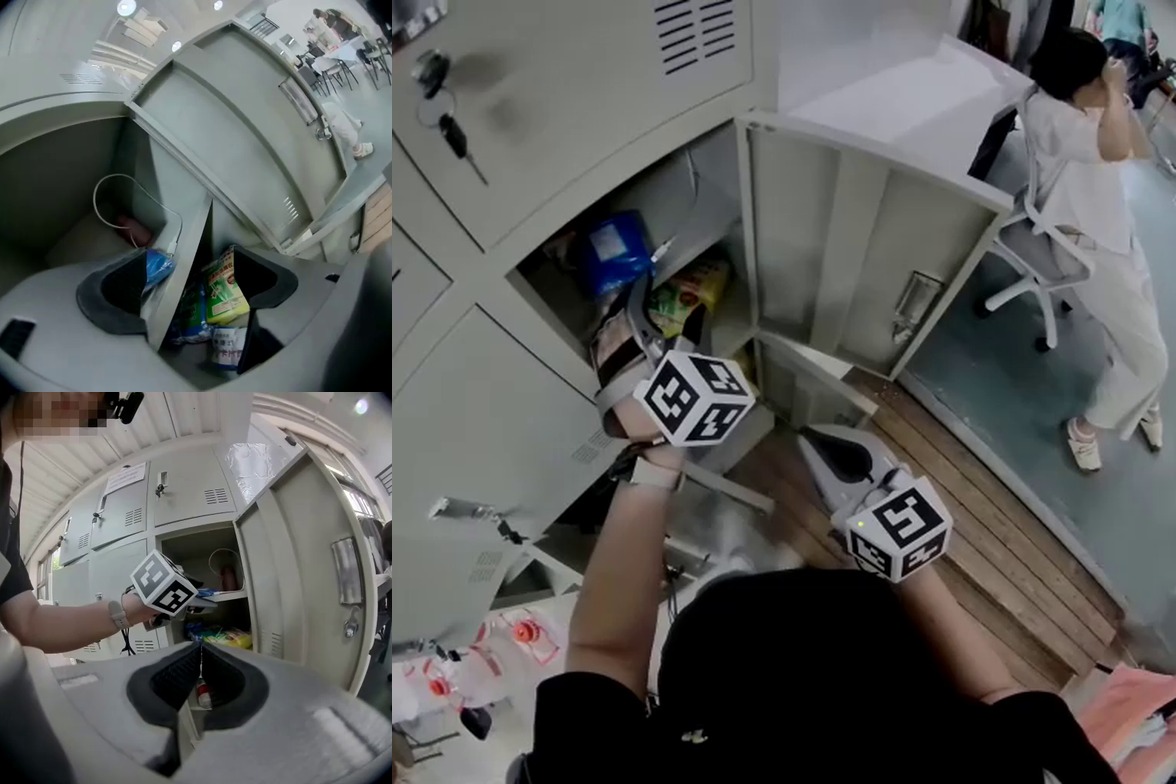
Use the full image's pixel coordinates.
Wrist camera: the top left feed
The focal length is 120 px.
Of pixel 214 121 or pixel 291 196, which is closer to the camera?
pixel 214 121

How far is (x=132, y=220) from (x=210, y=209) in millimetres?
290

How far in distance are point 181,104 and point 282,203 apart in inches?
9.67

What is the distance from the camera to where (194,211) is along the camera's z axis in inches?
8.46

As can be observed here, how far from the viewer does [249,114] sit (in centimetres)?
14.0

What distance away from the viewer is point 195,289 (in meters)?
0.27

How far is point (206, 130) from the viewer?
158 millimetres

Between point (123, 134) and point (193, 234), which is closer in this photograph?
point (193, 234)

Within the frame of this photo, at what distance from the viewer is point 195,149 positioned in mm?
169

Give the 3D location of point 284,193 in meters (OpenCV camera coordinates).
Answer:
(0.165, -0.005, 0.186)

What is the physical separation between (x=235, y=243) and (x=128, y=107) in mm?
387

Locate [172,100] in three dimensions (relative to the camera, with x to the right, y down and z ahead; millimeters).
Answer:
(-34, -144, 144)

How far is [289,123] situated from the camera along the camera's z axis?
14.3cm

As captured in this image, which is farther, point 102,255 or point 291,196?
point 102,255

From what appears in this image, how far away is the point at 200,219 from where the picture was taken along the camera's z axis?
0.19 metres

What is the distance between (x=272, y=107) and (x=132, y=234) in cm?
49.0

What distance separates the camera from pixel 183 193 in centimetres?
26.3
